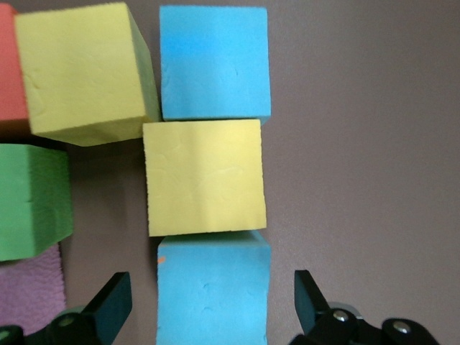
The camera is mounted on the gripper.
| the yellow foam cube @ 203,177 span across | 2.4in |
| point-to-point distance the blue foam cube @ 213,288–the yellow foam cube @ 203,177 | 2.4in |
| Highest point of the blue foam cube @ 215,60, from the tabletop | 2.4in |
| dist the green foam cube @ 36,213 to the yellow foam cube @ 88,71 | 3.1in |
